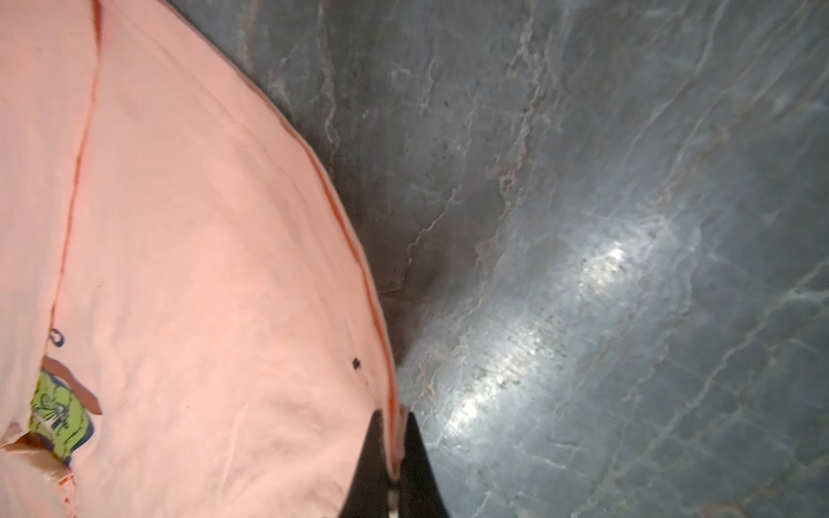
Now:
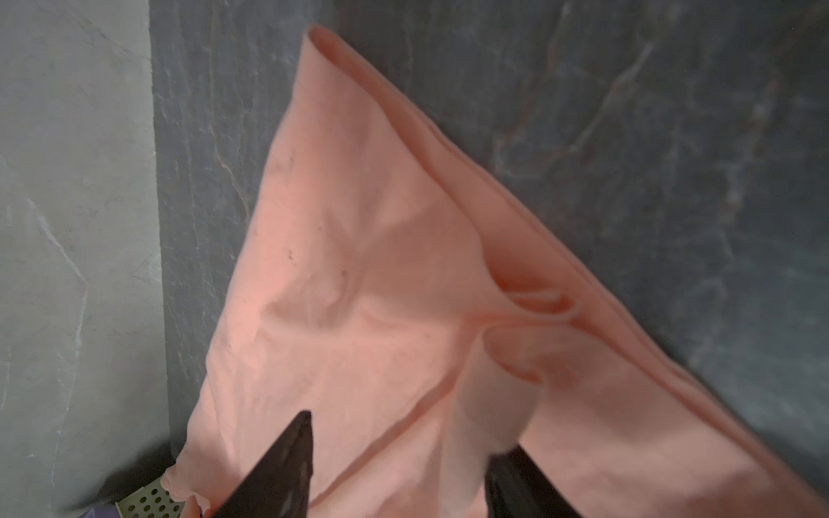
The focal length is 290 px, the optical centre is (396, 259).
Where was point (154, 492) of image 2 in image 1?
out of view
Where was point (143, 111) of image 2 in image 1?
out of view
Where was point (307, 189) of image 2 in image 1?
out of view
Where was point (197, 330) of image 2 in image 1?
out of view
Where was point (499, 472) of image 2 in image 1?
on the gripper
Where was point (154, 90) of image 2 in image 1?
out of view
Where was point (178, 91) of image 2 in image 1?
out of view
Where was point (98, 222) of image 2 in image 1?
out of view
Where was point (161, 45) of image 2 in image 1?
out of view
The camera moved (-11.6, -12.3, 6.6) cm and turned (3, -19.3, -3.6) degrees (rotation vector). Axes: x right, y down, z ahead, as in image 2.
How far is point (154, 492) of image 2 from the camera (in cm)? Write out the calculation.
Match in image 1: out of view, so can't triangulate
Estimated depth ≈ 50.4 cm
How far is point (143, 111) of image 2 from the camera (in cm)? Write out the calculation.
Match in image 1: out of view, so can't triangulate
Estimated depth ≈ 26.2 cm
